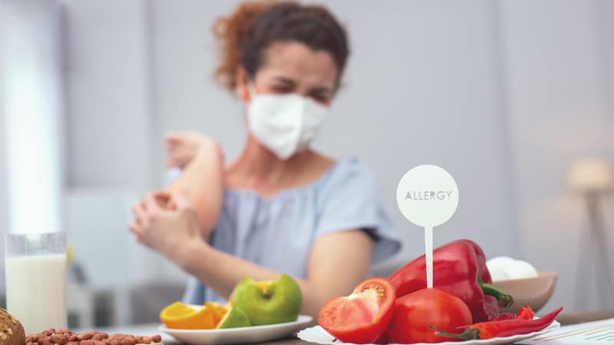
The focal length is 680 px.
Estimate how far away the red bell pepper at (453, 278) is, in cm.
71.7
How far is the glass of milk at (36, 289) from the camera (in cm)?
95.3
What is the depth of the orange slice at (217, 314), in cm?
90.6
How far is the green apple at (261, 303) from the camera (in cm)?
89.8
